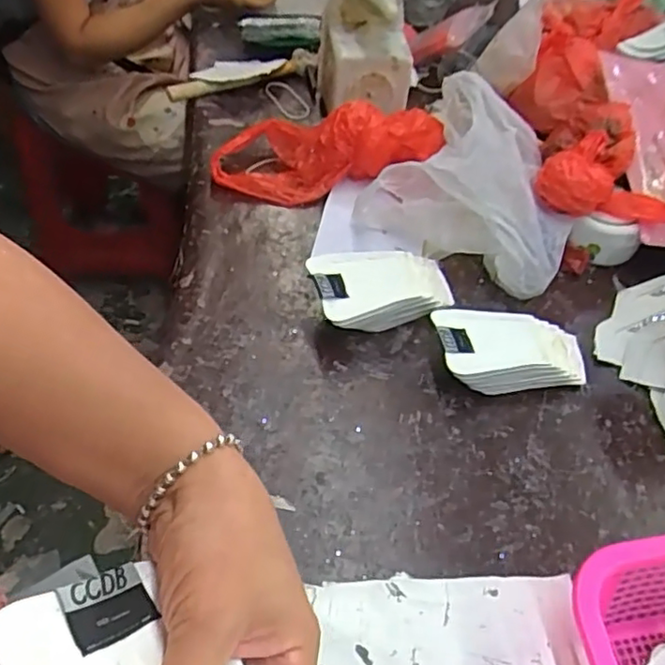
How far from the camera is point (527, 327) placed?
63.9 cm

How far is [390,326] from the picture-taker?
671 mm

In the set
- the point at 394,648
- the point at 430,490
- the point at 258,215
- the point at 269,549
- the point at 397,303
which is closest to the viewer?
the point at 269,549

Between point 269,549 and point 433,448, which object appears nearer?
point 269,549

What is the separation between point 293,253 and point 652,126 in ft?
1.538

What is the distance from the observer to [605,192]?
69.2 centimetres

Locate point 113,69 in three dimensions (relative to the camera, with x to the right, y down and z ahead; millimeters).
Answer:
(-409, -492, 1199)

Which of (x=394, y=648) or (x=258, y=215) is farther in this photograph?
(x=258, y=215)

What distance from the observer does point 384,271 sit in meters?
0.669

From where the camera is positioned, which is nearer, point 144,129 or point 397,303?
point 397,303

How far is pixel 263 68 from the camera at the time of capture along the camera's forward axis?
1012 mm

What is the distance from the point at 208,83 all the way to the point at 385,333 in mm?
529

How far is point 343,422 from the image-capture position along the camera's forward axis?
1.983 feet

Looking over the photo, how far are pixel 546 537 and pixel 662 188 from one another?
45.1cm

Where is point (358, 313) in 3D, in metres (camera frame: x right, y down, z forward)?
(0.027, -0.019, 0.639)

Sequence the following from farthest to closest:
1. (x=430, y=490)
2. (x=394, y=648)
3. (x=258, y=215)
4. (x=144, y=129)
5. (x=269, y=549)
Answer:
1. (x=144, y=129)
2. (x=258, y=215)
3. (x=430, y=490)
4. (x=394, y=648)
5. (x=269, y=549)

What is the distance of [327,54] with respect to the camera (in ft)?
3.146

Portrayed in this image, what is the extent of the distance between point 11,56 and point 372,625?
47.91 inches

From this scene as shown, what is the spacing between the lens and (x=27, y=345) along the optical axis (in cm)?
27.7

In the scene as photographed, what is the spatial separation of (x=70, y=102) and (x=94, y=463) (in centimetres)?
108.4

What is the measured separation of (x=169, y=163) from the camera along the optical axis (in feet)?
4.118

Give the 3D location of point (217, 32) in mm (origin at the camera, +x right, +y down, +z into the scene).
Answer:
(-196, -510, 1086)

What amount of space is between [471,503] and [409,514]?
57mm
